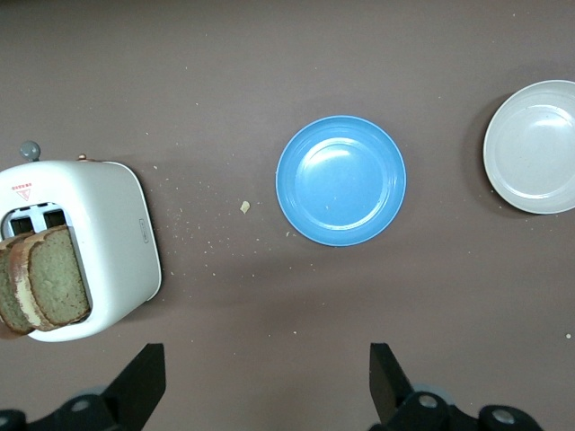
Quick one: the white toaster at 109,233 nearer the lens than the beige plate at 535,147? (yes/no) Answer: Yes.
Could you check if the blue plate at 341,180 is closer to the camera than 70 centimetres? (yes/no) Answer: Yes.
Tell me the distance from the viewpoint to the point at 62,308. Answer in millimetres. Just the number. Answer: 384
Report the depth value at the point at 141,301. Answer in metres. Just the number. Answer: 0.513
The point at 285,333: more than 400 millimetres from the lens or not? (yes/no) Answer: Yes.
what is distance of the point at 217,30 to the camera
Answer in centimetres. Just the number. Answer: 53.3
